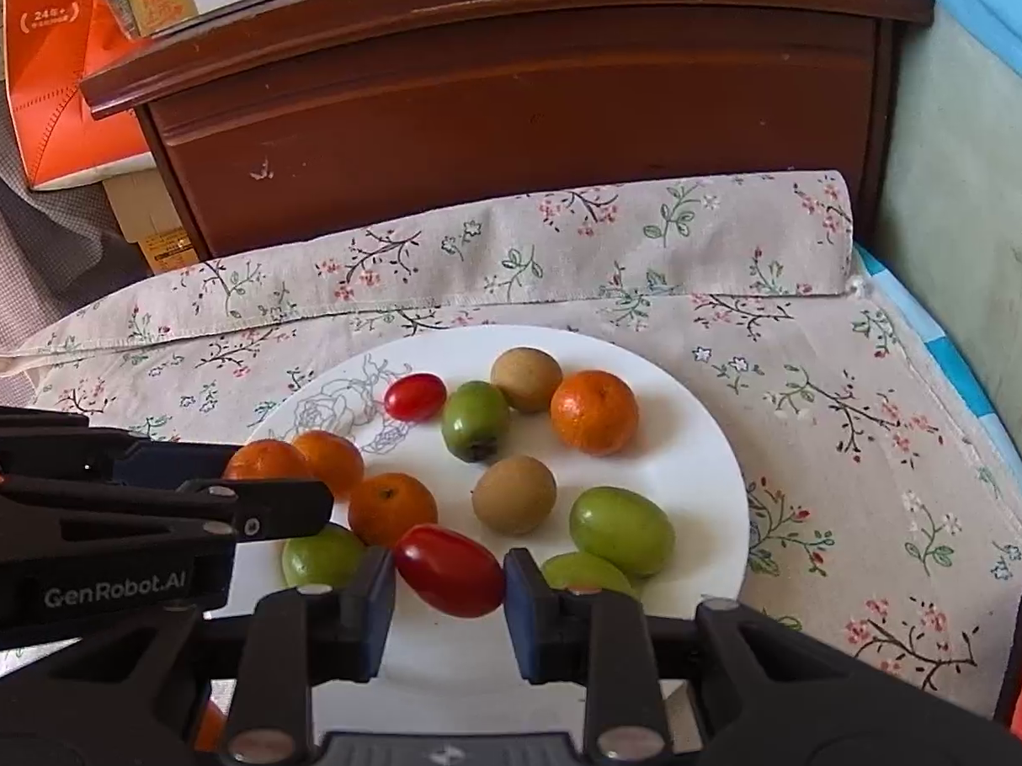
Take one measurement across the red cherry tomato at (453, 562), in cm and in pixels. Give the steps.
Actual size: about 1.8 cm
Edges: (430, 605), (468, 537)
Apparent size = sqrt((468 - 430)^2 + (605 - 537)^2) = 78 px
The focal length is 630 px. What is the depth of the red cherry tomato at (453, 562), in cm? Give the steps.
Depth = focal length * actual size / apparent size = 630 * 1.8 / 78 = 14.5 cm
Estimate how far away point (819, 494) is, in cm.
21.5
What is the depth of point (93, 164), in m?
0.423
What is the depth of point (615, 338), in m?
0.296
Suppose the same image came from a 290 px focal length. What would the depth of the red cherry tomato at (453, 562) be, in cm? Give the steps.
Depth = focal length * actual size / apparent size = 290 * 1.8 / 78 = 6.7 cm
